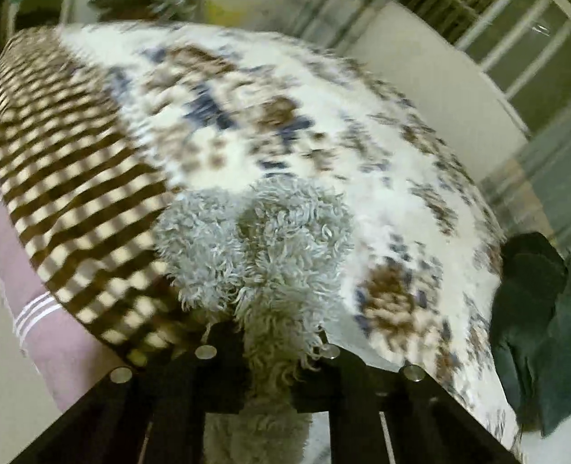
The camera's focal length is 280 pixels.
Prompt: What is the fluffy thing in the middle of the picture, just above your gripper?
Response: It is a grey, shaggy object that looks like a soft toy or a piece of fluffy fabric.

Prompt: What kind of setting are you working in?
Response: On a bed with patterned bedding

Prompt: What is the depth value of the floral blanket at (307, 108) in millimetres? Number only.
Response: 534

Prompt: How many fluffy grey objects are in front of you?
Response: Just one

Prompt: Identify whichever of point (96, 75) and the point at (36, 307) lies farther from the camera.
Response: point (96, 75)

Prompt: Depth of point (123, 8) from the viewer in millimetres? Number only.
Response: 762

